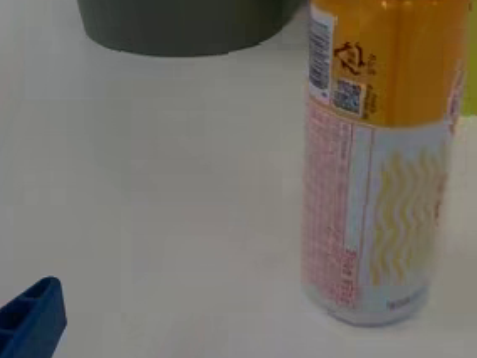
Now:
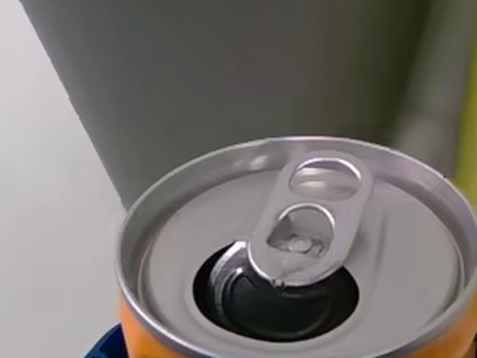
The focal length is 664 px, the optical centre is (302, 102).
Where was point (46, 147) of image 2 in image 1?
[10, 12]
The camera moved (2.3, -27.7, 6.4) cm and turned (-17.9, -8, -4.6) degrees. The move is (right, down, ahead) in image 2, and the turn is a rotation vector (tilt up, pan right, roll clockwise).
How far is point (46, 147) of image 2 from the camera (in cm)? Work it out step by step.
Match in image 1: (10, 12)
Lens distortion: small
Without the rotation = (10, 12) rotated by (17.9, 8, 4.6) degrees = (109, -227)
Disparity in y = -227 - 147 = -374 px
Pixels from centre = -227 - 102 = -329 px
Depth = (focal length × move down - pixels from centre × move ahead) / disparity = (664 × (-27.7) - (-329) × 6.4) / (-374) = (-18392.8 - (-2105.6)) / (-374) = -16287.2 / (-374) = 43.5 cm
